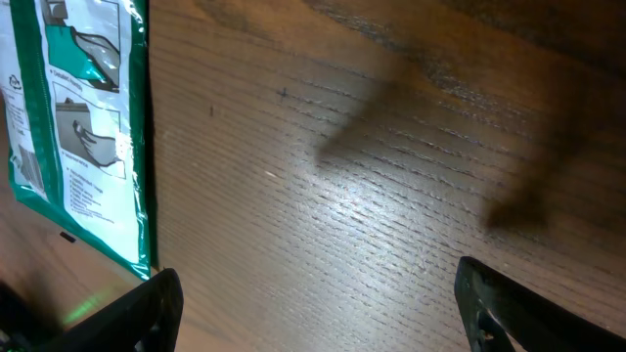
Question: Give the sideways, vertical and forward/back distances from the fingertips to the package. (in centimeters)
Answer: Left: 10.7 cm, up: 6.7 cm, forward: 8.1 cm

